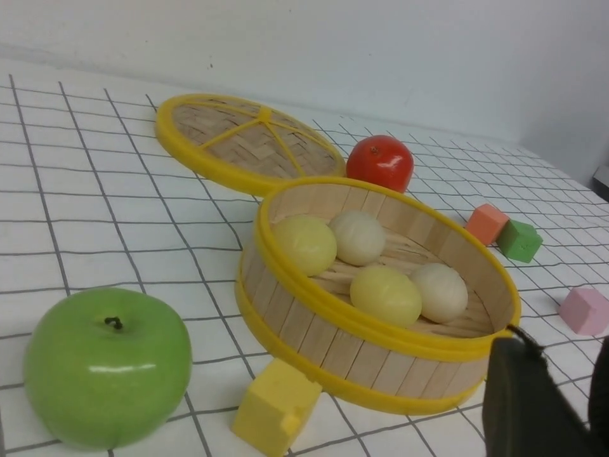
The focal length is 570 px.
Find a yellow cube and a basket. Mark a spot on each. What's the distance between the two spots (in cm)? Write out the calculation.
Yellow cube: at (276, 407), depth ~ 31.5 cm
Basket: at (398, 370), depth ~ 37.0 cm
Offset in the image plane ~ 7.2 cm
Depth offset = 37.0 - 31.5 = 5.5 cm
Straight-line distance = sqrt(offset in the image plane**2 + depth offset**2) = sqrt(7.2**2 + 5.5**2) = 9.1 cm
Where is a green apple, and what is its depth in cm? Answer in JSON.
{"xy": [107, 356], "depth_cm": 26.4}
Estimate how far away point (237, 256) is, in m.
0.477
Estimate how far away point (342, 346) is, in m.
0.370
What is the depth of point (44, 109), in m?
0.556
